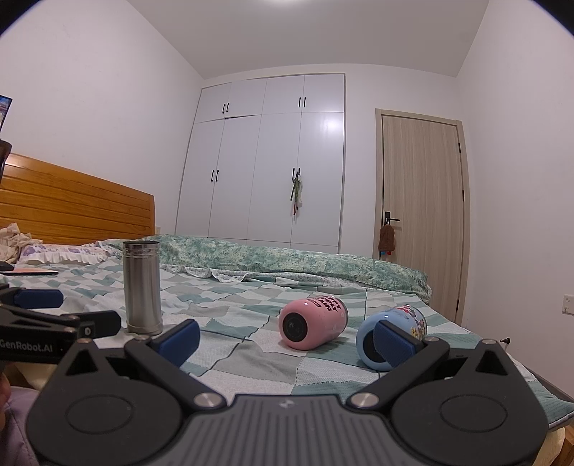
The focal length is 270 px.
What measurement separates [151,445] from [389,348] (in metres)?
0.10

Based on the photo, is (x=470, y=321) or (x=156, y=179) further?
(x=156, y=179)

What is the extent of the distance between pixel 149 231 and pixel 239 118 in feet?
4.91

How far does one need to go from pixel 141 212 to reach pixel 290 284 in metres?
1.72

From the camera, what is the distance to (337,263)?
3.809 feet

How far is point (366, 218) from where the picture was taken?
2256mm

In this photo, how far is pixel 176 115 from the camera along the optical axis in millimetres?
2380

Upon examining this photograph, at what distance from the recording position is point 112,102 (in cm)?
153.1

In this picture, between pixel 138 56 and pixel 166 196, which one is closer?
pixel 138 56

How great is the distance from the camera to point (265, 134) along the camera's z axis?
8.107 feet

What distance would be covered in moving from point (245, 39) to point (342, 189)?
1.89 meters

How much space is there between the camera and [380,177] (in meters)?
2.23

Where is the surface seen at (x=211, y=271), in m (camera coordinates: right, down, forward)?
(-0.356, 0.061, 1.152)

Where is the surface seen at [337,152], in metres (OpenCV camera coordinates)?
(0.428, -0.982, 2.314)

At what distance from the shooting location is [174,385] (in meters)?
0.06

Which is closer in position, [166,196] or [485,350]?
[485,350]

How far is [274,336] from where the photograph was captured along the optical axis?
439mm

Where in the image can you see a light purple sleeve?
(16, 436)
